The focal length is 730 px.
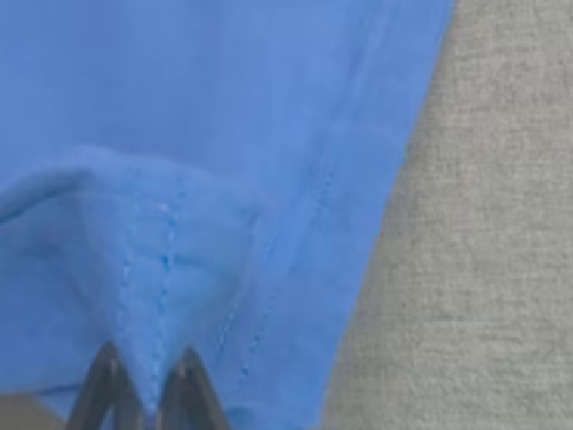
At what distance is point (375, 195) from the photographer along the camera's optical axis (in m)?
0.184

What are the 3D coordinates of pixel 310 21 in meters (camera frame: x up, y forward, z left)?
(0.054, 0.218, -0.006)

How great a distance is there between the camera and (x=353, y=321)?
174 millimetres

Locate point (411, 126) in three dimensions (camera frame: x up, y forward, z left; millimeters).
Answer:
(21, 196, -30)

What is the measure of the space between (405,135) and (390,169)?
0.036ft

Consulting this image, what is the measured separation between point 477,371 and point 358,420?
2.7cm

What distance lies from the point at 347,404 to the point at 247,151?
0.068 m

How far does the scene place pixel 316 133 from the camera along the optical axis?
0.194 metres

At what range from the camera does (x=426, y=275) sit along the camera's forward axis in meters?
0.177

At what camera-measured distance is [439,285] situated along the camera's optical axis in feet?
0.574

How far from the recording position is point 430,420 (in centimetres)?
15.9

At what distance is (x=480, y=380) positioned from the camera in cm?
16.2

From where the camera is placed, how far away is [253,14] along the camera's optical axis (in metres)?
0.222

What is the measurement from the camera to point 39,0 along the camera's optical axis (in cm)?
25.9

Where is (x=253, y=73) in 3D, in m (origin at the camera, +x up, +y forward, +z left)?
(0.038, 0.207, 0.010)
